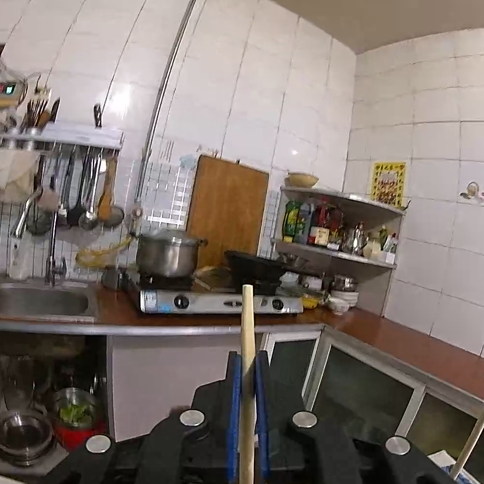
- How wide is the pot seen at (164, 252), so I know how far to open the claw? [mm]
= 235
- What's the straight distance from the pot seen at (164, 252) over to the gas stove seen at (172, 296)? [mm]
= 177
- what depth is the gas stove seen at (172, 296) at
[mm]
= 1000
